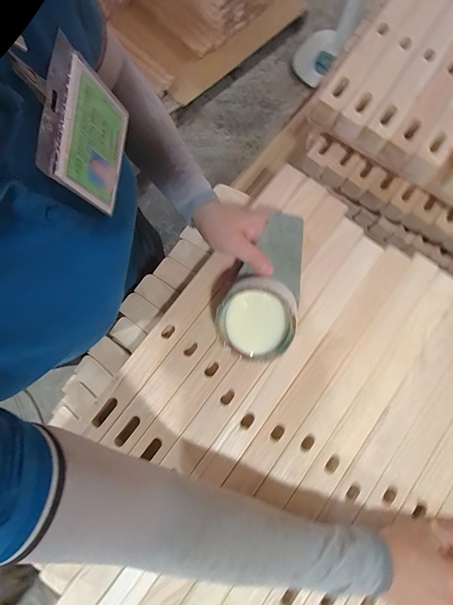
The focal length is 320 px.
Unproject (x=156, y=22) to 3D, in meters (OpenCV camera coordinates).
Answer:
(-0.346, -1.378, 1.564)

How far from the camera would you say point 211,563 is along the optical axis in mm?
257

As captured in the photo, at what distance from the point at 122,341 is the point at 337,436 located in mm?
291

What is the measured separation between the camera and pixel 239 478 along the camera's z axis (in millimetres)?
333

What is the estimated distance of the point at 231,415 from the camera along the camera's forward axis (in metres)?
0.363

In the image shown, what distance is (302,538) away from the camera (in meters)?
0.287

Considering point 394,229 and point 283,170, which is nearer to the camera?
point 283,170

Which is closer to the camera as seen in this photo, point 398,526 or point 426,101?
point 398,526

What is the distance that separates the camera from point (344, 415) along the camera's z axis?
362 mm

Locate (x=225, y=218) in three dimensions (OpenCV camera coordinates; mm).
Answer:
(-1, -91, 345)

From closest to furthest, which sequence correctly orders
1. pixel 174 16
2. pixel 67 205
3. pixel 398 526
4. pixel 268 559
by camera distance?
pixel 67 205 → pixel 268 559 → pixel 398 526 → pixel 174 16

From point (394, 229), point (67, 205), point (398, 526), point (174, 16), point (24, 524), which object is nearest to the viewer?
point (24, 524)

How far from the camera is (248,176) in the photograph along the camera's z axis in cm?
62.5

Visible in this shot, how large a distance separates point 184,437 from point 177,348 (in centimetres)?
10.0

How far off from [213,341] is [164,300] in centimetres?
9.8

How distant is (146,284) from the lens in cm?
44.7

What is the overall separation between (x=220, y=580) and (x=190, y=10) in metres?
2.033

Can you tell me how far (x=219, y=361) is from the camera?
0.375m

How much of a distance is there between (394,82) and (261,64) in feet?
5.272

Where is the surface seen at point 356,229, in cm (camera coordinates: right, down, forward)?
(16.5, -9.3, 40.4)

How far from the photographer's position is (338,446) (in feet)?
1.170

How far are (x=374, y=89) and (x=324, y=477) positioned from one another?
0.472m

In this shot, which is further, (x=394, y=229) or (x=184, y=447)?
(x=394, y=229)
